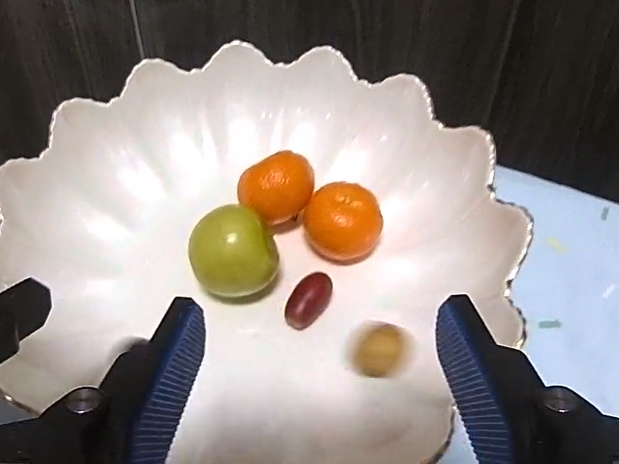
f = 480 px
Wiping the photo from its right edge toward its left edge, which gets reached sooner, the small orange fruit at x=340, y=217 or the small round fruit at x=232, y=248?
the small orange fruit

Counting pixel columns from the left edge, does the small round fruit at x=232, y=248 sit in a higher-numbered column than the small orange fruit at x=340, y=217?
no

